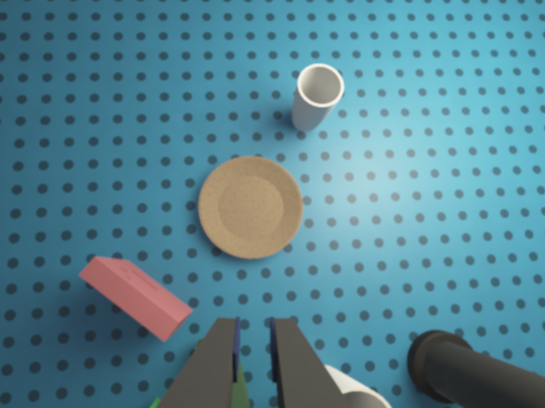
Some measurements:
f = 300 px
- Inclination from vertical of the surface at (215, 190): 68 deg
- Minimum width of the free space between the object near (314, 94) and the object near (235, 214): 2.5 inches
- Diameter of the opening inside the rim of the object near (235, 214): 5.5 inches
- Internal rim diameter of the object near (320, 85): 2.0 inches
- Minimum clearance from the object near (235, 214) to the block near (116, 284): 3.4 inches
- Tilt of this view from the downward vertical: 15 deg
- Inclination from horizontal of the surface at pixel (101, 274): 0 deg
